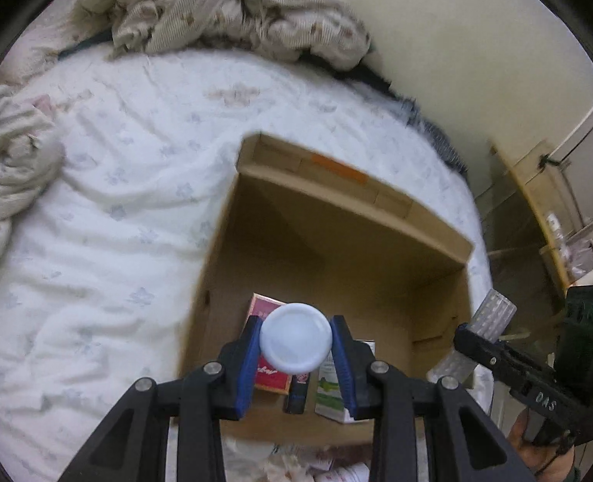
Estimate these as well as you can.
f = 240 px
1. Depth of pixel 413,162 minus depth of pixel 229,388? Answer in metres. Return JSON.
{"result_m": 0.517}
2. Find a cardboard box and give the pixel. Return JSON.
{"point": [333, 235]}
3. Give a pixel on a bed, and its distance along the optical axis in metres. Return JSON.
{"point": [102, 258], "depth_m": 0.190}
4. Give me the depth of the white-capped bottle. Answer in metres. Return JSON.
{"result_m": 0.103}
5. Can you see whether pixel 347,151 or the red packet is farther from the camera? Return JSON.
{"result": "pixel 347,151"}
